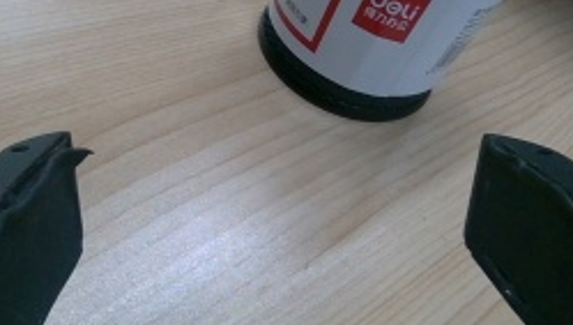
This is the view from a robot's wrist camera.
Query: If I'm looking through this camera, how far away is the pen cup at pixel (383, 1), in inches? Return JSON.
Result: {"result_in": 6.6}
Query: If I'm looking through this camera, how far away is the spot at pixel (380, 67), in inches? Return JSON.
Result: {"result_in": 7.4}
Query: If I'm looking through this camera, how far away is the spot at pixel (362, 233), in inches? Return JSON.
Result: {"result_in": 7.0}
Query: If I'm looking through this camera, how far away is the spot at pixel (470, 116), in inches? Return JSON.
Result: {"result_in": 9.2}
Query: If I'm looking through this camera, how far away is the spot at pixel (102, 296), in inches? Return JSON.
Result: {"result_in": 5.4}
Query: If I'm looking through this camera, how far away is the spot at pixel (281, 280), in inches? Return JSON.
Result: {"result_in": 6.2}
